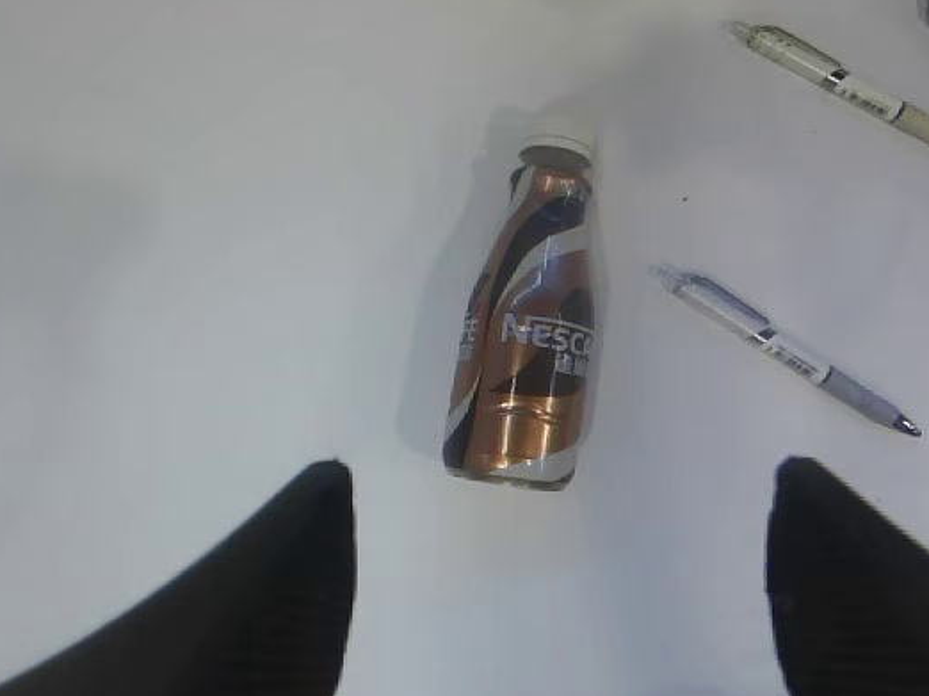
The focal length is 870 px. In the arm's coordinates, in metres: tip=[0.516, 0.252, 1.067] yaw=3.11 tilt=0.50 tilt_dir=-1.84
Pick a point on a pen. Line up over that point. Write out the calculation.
Pen: pixel (773, 43)
Where the gripper would land: (480, 437)
Error right in the image ≈ 0.145 m
Error up in the image ≈ 0.194 m
Image right, in the arm's axes = (cos(yaw), sin(yaw)) = (cos(3.11), sin(3.11)) = (-1.000, 0.032)
Image up, in the arm's axes = (-sin(yaw), cos(yaw)) = (-0.032, -1.000)
Move = error right × image right + error up × image up = 0.145 × (-1.000, 0.032) + 0.194 × (-0.032, -1.000) = (-0.151, -0.189) m
New position = tip + move = (0.516, 0.252) + (-0.151, -0.189) = (0.365, 0.063) m
Length of the move = √((-0.151)² + (-0.189)²) = 0.242 m
Lined up already (within 0.02 m)? 0.242 ≥ 0.02, so no
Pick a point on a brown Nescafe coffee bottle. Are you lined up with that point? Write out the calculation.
Brown Nescafe coffee bottle: pixel (520, 390)
Where the gripper would land: (480, 437)
Error right in the image ≈ 0.016 m
Error up in the image ≈ 0.019 m
Image right, in the arm's axes = (cos(yaw), sin(yaw)) = (cos(3.11), sin(3.11)) = (-1.000, 0.032)
Image up, in the arm's axes = (-sin(yaw), cos(yaw)) = (-0.032, -1.000)
Move = error right × image right + error up × image up = 0.016 × (-1.000, 0.032) + 0.019 × (-0.032, -1.000) = (-0.017, -0.018) m
New position = tip + move = (0.516, 0.252) + (-0.017, -0.018) = (0.499, 0.234) m
Length of the move = √((-0.017)² + (-0.018)²) = 0.025 m
Lined up (within 0.02 m)? 0.025 ≥ 0.02, so no
